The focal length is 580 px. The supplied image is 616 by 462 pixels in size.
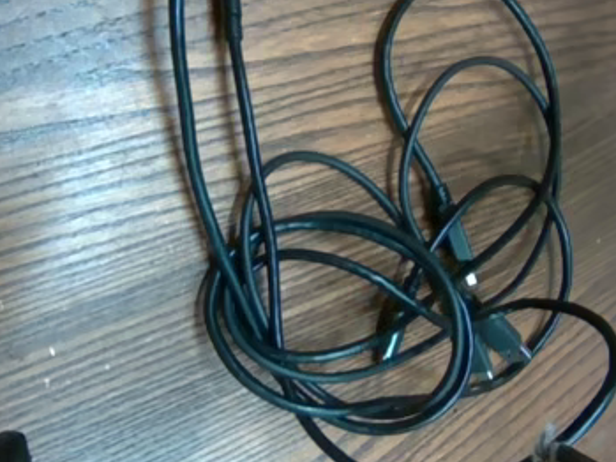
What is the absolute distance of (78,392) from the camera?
0.195 meters

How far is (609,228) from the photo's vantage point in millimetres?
330

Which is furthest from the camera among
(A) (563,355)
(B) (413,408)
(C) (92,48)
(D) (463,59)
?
(A) (563,355)

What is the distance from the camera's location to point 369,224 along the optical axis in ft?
0.791

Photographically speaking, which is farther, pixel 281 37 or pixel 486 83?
pixel 486 83

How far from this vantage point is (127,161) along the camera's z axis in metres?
0.200

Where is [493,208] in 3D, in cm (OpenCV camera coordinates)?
(9.1, -1.0, 28.5)

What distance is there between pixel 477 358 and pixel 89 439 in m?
0.175

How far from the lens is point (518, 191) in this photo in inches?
11.52

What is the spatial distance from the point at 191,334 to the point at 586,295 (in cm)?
22.9

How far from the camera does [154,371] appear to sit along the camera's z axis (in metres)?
0.207

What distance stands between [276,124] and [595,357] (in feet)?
0.777

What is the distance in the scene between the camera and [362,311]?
0.821 ft

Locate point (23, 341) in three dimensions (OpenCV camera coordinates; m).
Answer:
(-0.095, 0.037, 0.186)

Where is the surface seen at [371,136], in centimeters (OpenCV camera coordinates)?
(2.7, -4.0, 24.8)

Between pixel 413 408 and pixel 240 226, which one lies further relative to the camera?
pixel 413 408

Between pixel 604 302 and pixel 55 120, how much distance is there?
0.990 feet

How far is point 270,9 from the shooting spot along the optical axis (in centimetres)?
22.3

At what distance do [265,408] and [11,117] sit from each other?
14.1 cm

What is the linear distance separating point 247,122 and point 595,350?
247 millimetres

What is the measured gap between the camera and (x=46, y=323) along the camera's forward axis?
18.9 cm

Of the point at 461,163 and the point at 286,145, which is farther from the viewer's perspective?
the point at 461,163

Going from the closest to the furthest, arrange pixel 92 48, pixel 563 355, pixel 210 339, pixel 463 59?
pixel 92 48 < pixel 210 339 < pixel 463 59 < pixel 563 355
